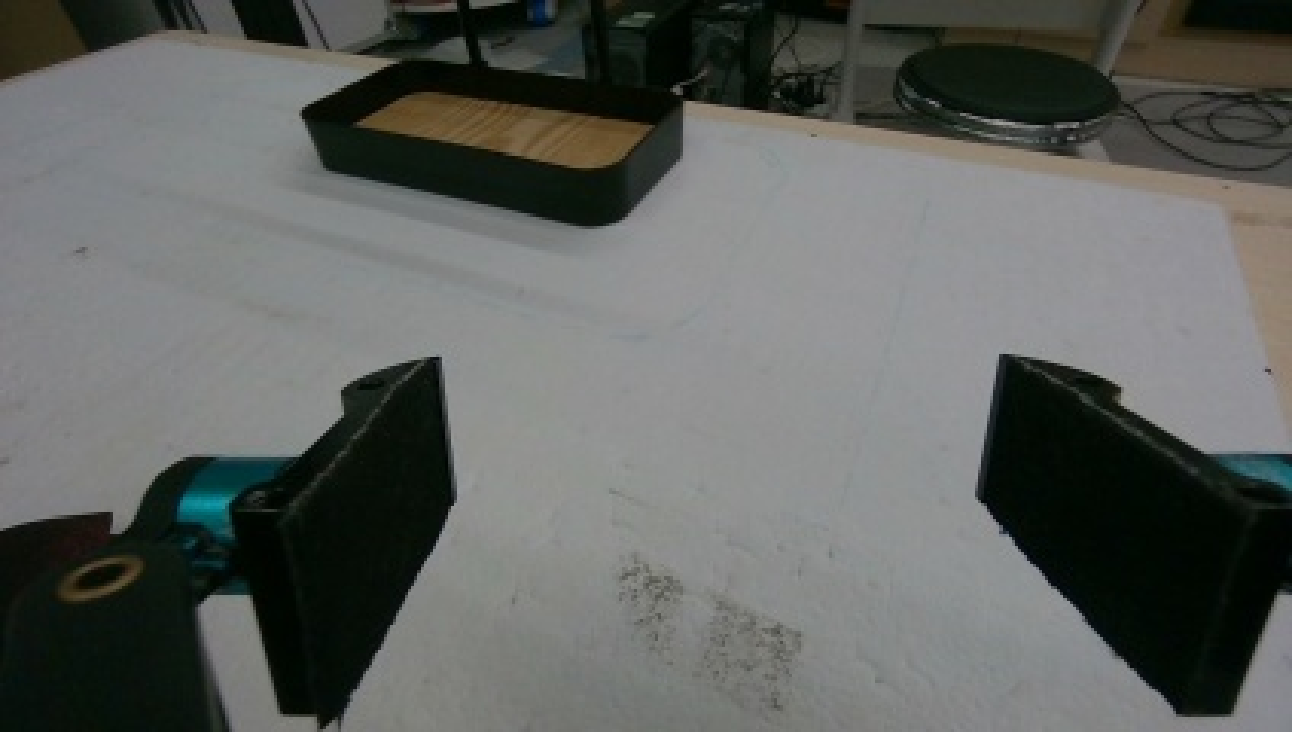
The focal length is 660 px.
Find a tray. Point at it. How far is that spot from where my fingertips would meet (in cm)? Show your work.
Where the fingertips would meet: pixel (697, 416), depth ≈ 11.2 cm
Tray: pixel (553, 169), depth ≈ 30.1 cm
Ahead = object depth - fingertip depth = 30.1 - 11.2 = 18.9 cm
Right of the fingertips ≈ -5.0 cm
Down from the fingertips ≈ -9.9 cm
Total distance = √(ahead² + right² + down²) = √(18.9² + (-5.0)² + (-9.9)²) = 21.9 cm
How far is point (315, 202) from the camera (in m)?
0.341
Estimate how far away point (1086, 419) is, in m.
0.080
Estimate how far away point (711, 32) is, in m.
1.624
